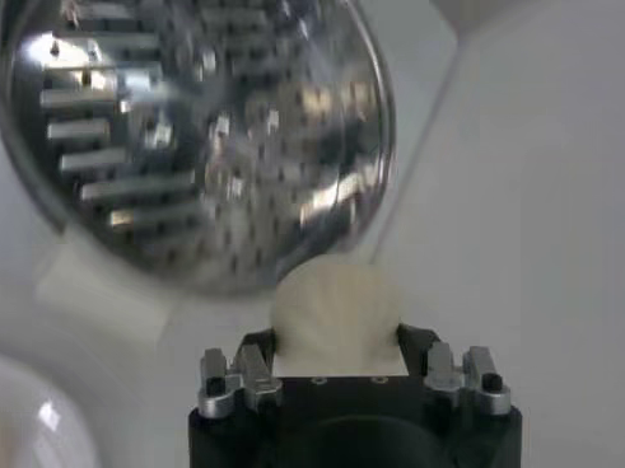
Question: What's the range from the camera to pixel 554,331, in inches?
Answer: 15.0in.

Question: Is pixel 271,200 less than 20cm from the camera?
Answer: Nope.

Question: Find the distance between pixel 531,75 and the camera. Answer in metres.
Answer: 0.605m.

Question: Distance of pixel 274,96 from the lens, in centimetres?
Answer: 39.6cm.

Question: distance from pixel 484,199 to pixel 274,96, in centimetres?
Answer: 30.6cm.

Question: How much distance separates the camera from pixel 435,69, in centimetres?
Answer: 73.1cm.

